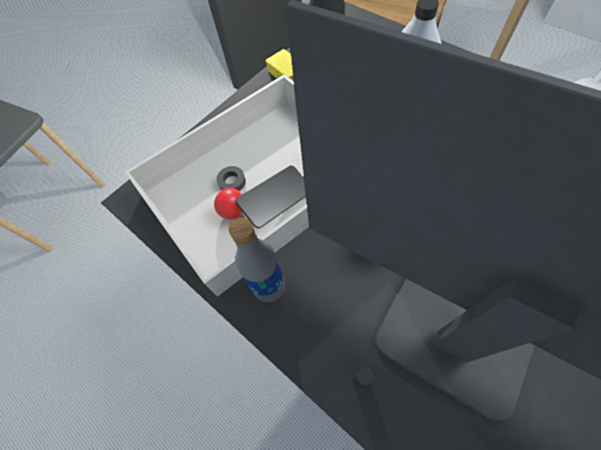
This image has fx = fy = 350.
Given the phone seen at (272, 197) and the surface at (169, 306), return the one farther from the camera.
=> The surface at (169, 306).
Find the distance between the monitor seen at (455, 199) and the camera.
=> 29.4cm.
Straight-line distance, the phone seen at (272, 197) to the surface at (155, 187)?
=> 27.2cm.
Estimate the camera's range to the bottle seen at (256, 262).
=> 47.9cm.
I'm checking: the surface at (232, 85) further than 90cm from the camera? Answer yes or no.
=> Yes.
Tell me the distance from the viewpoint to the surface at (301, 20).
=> 23.5cm.
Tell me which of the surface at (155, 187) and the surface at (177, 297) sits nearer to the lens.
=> The surface at (155, 187).
